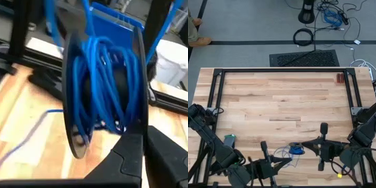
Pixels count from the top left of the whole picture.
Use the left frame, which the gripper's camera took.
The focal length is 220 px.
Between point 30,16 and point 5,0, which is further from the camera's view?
point 5,0

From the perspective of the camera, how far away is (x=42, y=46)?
75.3 centimetres

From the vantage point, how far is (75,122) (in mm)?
114

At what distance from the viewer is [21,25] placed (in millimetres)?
582

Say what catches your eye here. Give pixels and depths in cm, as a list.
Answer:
- white bin (176,62): 169.5 cm

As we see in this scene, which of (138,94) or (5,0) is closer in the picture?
(138,94)

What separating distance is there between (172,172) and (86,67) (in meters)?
0.08

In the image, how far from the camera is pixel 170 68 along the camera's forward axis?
5.740 ft

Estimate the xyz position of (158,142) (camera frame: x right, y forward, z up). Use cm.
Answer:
(2.4, 7.8, -1.8)

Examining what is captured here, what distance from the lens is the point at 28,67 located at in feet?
2.12

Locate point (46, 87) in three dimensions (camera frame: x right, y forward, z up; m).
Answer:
(-0.121, 0.590, 0.016)

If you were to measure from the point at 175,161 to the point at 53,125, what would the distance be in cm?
46.5

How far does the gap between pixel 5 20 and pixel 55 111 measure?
7.154ft

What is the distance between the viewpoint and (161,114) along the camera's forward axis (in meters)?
0.69

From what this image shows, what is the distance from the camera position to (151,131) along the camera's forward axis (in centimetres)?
9.0

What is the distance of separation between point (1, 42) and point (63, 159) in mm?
409

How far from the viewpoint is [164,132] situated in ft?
2.06

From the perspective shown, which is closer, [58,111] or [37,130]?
[37,130]
